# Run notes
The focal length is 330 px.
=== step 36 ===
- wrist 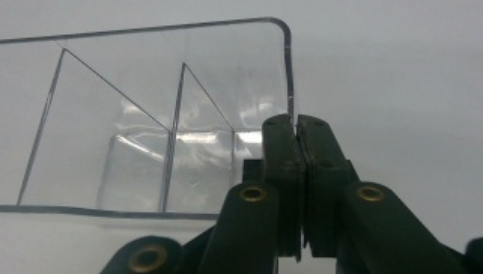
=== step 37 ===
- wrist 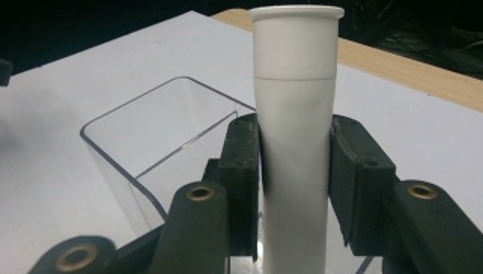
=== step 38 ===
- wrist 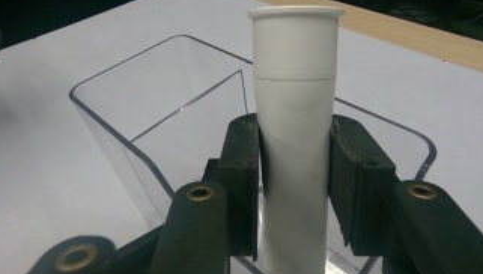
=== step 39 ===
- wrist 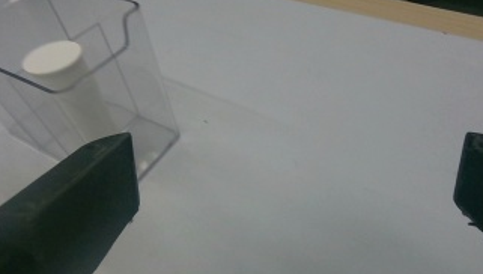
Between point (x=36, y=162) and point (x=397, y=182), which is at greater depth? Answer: Point (x=36, y=162)
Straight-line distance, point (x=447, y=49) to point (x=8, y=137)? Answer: 0.397 m
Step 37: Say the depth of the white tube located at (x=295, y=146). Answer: 0.090 m
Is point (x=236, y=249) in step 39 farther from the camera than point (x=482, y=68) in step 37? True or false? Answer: False
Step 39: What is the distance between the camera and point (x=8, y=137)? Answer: 0.278 m
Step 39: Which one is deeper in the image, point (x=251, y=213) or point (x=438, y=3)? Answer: Point (x=438, y=3)
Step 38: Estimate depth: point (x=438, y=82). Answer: 0.278 m
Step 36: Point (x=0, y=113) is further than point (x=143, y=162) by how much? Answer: 0.044 m
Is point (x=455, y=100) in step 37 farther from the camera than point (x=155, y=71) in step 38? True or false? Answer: True
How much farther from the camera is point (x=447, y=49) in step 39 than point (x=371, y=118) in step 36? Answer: 0.103 m
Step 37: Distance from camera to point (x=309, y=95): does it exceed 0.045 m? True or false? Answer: True
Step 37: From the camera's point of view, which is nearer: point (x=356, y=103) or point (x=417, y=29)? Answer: Point (x=356, y=103)
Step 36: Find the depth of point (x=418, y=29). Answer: 0.202 m
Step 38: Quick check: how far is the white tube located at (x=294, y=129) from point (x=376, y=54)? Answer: 0.275 m
